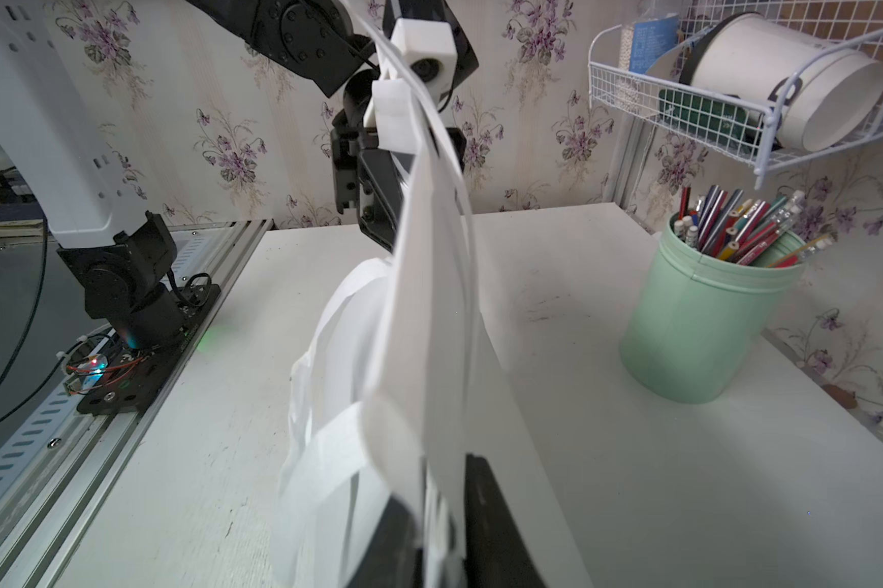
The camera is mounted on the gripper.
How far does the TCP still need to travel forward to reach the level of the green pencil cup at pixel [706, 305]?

It's 191 mm.

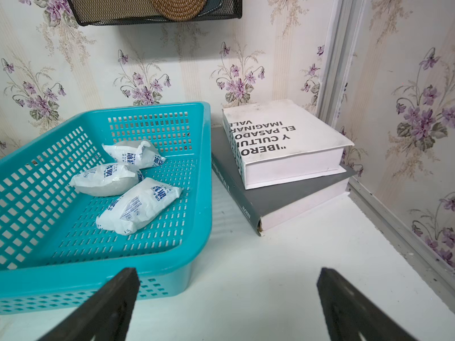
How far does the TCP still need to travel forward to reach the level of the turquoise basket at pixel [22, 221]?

It's 119 mm.

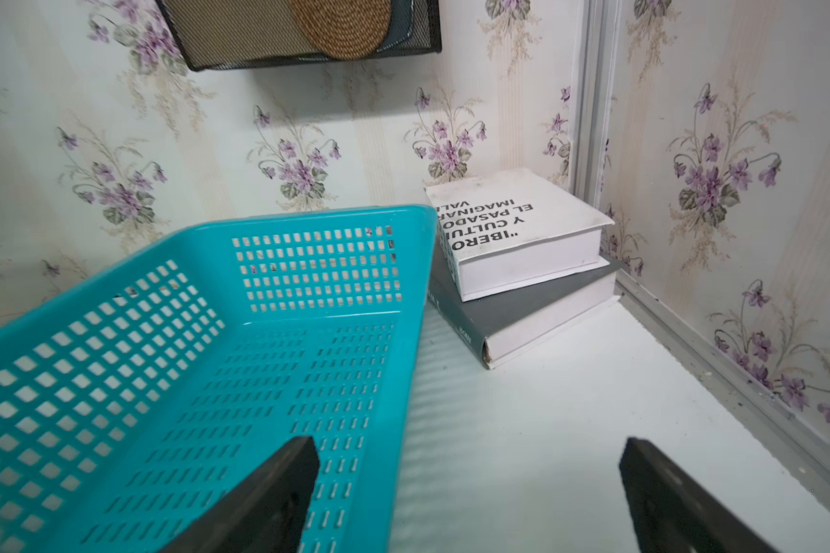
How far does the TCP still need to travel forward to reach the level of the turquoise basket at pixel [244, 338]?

It's 211 mm.

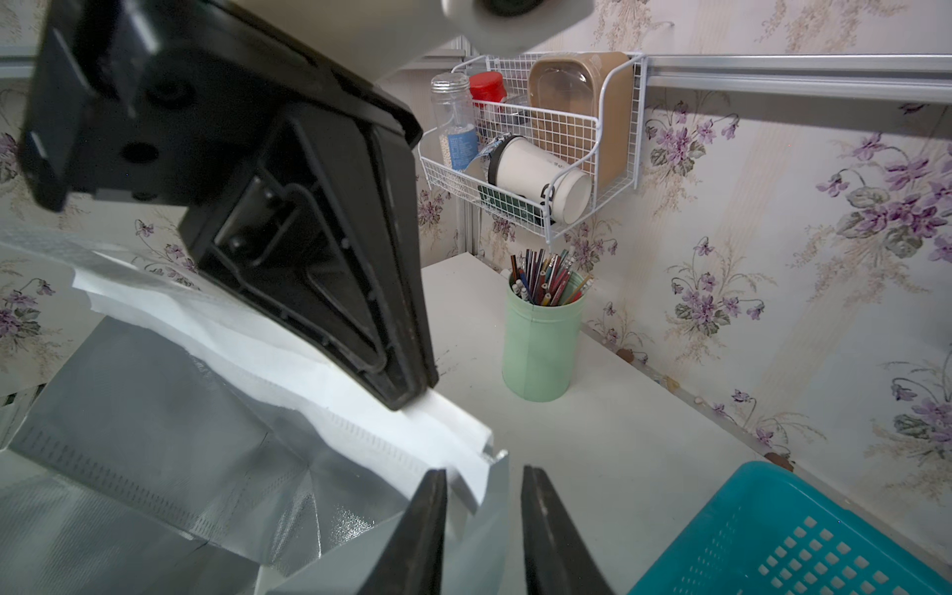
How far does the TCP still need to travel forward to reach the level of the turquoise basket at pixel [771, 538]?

It's 117 mm.

